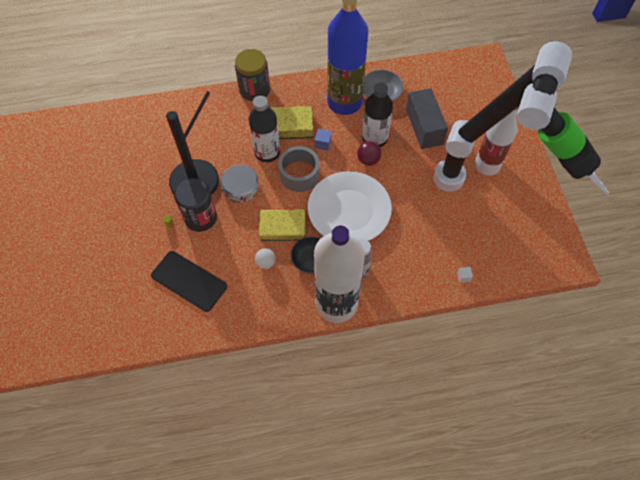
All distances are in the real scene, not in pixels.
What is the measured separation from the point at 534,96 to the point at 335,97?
553 mm

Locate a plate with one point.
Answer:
(350, 205)

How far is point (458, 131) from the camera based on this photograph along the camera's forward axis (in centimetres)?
125.8

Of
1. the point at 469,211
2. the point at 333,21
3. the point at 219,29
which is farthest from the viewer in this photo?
the point at 219,29

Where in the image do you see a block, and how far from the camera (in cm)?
(323, 139), 143.2 cm

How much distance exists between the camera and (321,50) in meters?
2.672

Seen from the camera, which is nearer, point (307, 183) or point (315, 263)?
point (315, 263)

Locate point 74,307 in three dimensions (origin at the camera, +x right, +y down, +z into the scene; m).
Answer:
(-0.509, 0.140, 1.281)

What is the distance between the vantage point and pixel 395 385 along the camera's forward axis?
6.595ft

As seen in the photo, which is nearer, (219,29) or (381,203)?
(381,203)

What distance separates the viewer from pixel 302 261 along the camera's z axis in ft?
4.337

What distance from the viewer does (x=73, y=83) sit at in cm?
259.5

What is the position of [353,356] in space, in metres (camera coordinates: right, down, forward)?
(0.111, 0.388, 2.055)

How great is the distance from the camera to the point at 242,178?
4.533 ft

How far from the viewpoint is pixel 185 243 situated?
53.05 inches

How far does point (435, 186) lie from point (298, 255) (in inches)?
14.05

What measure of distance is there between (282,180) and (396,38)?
1559 millimetres

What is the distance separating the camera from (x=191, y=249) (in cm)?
134.1

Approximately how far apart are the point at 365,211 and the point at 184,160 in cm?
41.0
